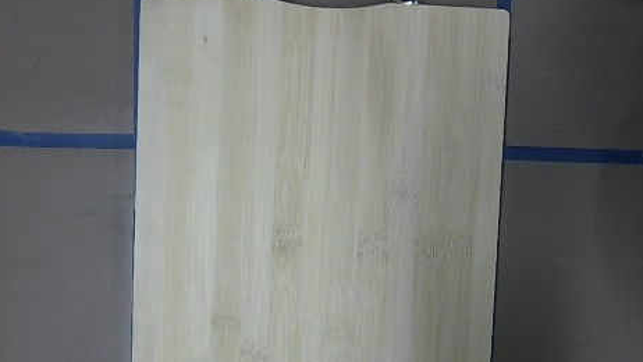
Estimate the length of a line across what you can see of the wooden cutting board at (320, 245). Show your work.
Actual size ≈ 24.2 cm
Edges: (135, 235), (494, 255)
Size in pixels = √((494 - 135)² + (255 - 235)²) = 360 px
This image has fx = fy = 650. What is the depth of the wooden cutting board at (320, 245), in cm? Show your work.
Distance from the camera = focal length · actual size / size in pixels = 650 · 24.2 / 360 = 43.7 cm
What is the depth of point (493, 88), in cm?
43.0
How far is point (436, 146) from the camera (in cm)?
43.2
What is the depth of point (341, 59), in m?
0.427
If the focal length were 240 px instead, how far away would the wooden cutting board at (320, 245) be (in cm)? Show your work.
Distance from the camera = focal length · actual size / size in pixels = 240 · 24.2 / 360 = 16.1 cm
